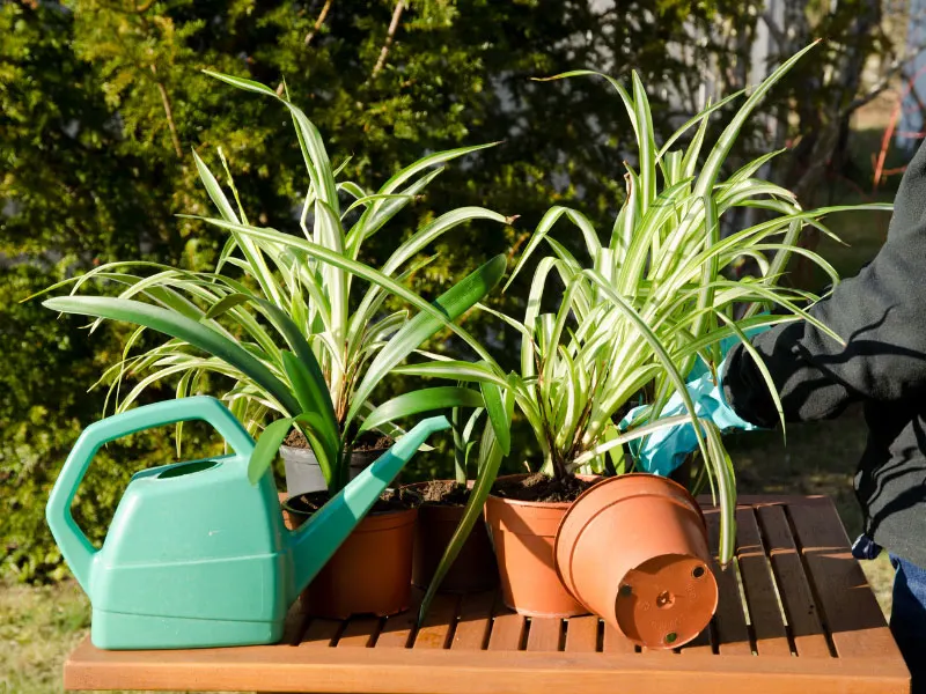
how long is the teal watering can actually, not in the image
A: 1.2 ft
B: 0.7 ft
C: 1.9 ft
D: 0.4 ft
A
how long is the potted plant at (x=634, y=357) actually, not in the image
A: 3.5 ft
B: 0.6 ft
C: 2.0 ft
D: 1.1 ft
C
What does the terracotta pot at (x=640, y=560) measure across?
A: 0.5 ft
B: 1.0 ft
A
Range to the teal watering can?
A: 4.8 ft
B: 10.3 ft
A
Give me the width of the potted plant at (x=634, y=357), please.
A: 1.2 ft
B: 2.0 ft
A
Depth reading at the potted plant at (x=634, y=357)?
A: 5.5 ft
B: 11.9 ft
A
